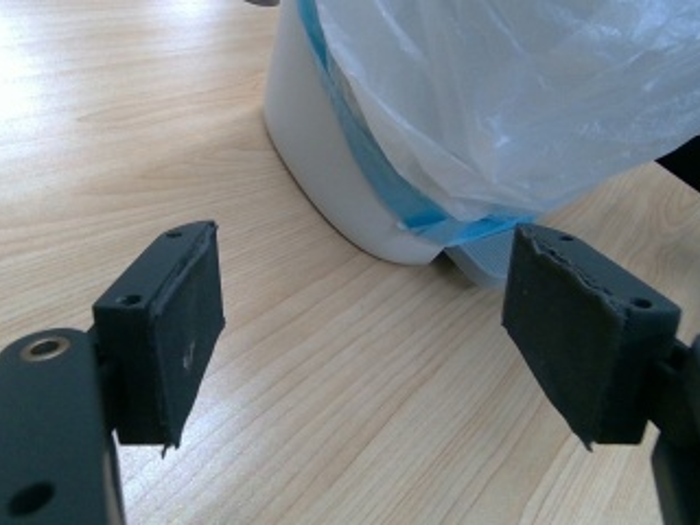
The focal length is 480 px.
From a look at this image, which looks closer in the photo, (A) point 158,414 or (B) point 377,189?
(A) point 158,414

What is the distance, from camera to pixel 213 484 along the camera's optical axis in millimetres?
172

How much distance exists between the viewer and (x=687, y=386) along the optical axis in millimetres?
69

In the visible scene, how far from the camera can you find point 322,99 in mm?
240

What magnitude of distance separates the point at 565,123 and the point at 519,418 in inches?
5.63

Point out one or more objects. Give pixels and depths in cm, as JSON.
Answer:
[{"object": "bag", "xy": [547, 99], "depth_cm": 16.1}]

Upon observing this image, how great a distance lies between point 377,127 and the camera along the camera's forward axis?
0.193 meters

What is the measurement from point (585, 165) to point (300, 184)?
0.508ft

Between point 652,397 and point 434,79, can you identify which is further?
point 434,79

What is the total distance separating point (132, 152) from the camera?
261 millimetres

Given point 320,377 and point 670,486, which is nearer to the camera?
point 670,486

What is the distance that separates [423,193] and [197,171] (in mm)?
132

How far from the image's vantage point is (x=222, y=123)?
0.303m

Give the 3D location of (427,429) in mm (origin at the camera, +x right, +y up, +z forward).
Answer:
(35, -76, 216)

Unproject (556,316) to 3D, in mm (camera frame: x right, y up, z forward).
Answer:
(39, -10, 91)

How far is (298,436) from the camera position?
0.194m

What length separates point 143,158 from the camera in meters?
0.261
